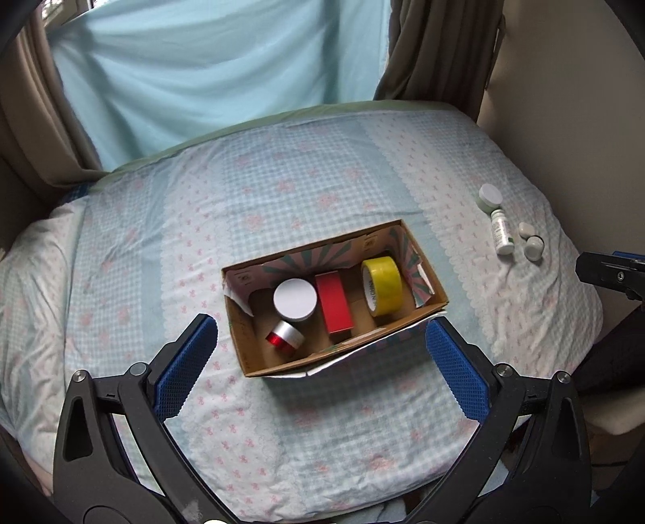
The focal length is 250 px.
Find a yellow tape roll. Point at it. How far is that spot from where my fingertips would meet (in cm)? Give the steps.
Where the fingertips would meet: pixel (321, 311), depth ≈ 13.1 cm
Yellow tape roll: pixel (381, 279), depth ≈ 36.3 cm
Forward = object depth − fingertip depth = 36.3 − 13.1 = 23.2 cm
Right of the fingertips ≈ 9.0 cm
Down from the fingertips ≈ 1.4 cm
Total distance = √(forward² + right² + down²) = √(23.2² + 9.0² + 1.4²) = 24.9 cm
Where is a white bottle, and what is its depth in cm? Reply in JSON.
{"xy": [504, 246], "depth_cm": 45.5}
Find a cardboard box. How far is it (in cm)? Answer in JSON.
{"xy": [249, 282], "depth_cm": 41.9}
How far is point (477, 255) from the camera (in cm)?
48.7
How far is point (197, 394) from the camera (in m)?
0.345
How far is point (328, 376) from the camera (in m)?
0.372
